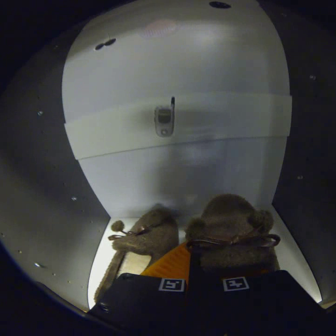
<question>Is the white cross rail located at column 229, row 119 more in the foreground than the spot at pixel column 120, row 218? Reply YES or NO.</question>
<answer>YES</answer>
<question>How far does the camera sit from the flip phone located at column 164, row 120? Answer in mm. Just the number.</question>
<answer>181</answer>
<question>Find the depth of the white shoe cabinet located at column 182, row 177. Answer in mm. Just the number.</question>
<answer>226</answer>
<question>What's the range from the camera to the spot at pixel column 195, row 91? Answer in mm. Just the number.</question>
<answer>156</answer>
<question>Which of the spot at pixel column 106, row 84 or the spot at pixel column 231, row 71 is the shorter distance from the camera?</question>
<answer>spot at pixel column 231, row 71</answer>
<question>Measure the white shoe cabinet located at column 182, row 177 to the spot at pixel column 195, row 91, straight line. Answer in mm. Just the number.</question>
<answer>138</answer>
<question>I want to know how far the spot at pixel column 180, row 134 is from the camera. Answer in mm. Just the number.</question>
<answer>188</answer>
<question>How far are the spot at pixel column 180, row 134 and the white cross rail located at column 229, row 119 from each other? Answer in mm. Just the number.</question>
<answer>65</answer>
